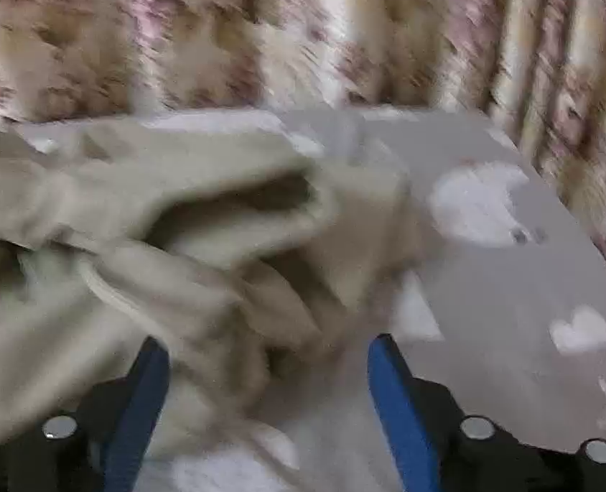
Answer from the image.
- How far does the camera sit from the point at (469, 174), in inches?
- about 17.3 inches
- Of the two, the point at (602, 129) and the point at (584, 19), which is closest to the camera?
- the point at (584, 19)
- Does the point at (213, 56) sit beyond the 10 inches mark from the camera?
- yes
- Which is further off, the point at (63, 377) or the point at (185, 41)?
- the point at (185, 41)
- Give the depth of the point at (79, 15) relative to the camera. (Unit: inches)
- about 20.7 inches
